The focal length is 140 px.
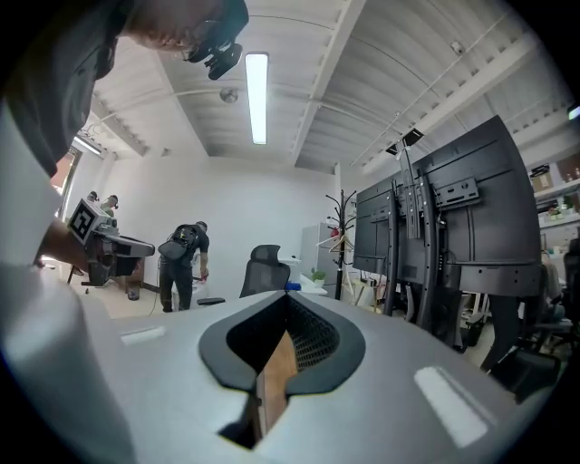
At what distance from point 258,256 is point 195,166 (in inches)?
88.72

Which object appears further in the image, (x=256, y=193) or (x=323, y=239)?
(x=256, y=193)

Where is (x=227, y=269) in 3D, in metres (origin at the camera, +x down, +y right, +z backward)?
(0.644, -1.017, -2.018)

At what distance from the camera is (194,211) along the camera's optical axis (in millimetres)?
2015

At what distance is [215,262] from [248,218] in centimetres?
89.1

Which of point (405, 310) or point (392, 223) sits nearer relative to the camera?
point (392, 223)

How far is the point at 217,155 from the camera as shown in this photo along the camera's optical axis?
2.207 metres

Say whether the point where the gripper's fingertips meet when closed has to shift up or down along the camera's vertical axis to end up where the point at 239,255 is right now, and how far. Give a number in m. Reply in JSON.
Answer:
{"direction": "down", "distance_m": 0.361}

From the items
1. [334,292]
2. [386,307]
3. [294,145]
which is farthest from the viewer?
[294,145]

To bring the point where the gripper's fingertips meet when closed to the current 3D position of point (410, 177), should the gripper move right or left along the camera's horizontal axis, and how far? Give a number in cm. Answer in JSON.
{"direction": "right", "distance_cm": 59.8}

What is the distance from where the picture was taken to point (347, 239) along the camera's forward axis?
120.3 centimetres

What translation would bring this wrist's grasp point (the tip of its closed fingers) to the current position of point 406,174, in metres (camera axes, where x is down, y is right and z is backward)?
(-0.336, 0.598, -0.452)

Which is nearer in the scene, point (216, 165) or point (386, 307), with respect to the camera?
point (386, 307)

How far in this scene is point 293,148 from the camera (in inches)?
85.67

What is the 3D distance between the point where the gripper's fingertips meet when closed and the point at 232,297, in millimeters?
2340

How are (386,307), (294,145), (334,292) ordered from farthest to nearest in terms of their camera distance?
(294,145) > (334,292) > (386,307)

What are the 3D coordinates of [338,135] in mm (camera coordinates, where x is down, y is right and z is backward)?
(-1457, 723, -1828)

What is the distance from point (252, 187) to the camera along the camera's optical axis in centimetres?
226.3

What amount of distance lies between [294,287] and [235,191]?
72.80 inches

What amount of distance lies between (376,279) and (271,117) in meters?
2.572

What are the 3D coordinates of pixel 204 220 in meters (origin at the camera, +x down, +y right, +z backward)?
(-0.141, -1.443, -2.035)

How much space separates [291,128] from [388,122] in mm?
1391

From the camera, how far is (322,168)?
8.513 feet

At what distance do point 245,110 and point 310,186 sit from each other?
1.627 m

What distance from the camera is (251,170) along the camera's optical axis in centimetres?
229.5

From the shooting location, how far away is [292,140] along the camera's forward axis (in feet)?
6.631

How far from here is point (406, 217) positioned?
560 millimetres
